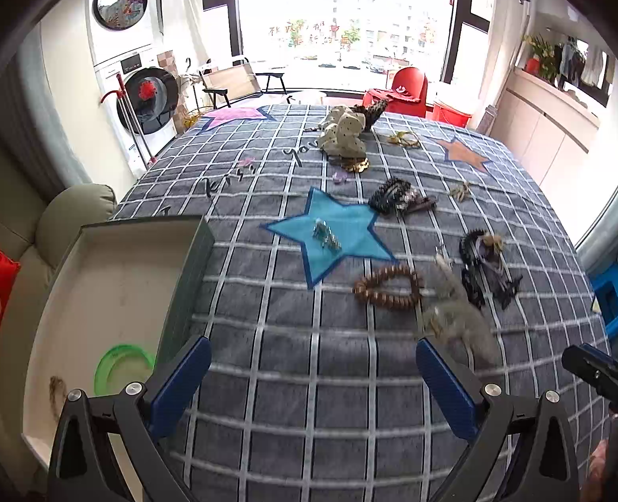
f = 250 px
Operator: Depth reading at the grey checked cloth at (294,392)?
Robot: 152 mm
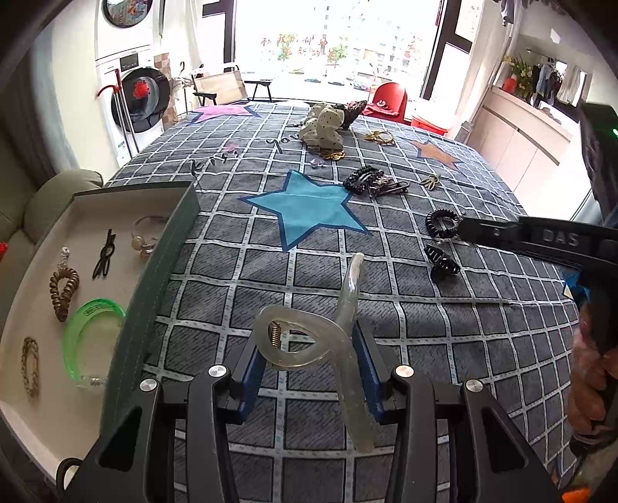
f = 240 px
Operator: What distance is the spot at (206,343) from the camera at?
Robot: 147 mm
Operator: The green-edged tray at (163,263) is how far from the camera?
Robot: 162 mm
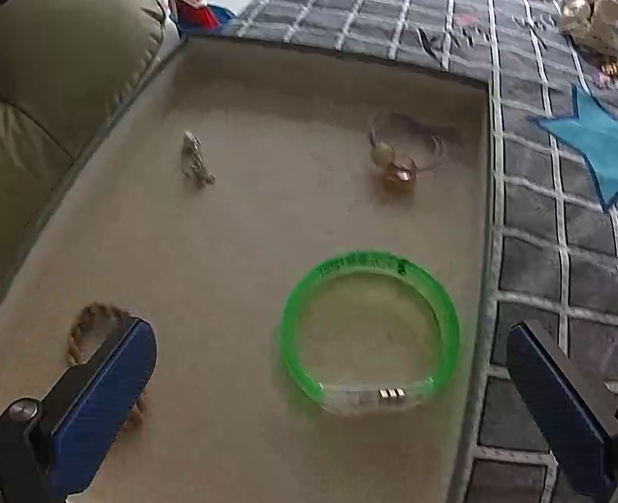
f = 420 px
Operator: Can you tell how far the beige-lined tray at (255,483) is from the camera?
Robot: 156 mm
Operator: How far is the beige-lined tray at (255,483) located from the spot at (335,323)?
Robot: 81 mm
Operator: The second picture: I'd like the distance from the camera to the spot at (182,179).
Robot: 262 mm
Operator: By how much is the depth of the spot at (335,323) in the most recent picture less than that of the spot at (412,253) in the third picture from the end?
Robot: 36 mm
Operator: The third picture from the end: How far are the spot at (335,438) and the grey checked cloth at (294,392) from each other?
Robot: 45 mm
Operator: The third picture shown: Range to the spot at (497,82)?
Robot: 283 mm
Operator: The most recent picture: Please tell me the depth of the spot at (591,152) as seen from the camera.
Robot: 246 mm
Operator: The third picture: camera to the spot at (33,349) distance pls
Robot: 178 mm
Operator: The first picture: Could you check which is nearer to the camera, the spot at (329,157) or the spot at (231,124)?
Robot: the spot at (329,157)
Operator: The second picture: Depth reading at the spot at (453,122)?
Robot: 1468 mm
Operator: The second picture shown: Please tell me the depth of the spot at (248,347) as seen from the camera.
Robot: 93 mm
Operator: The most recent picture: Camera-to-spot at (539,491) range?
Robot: 148 mm
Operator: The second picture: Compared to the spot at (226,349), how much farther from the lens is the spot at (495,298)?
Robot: 45 mm
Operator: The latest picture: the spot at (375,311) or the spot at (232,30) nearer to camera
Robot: the spot at (375,311)
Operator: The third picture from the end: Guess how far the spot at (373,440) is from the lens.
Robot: 127 mm
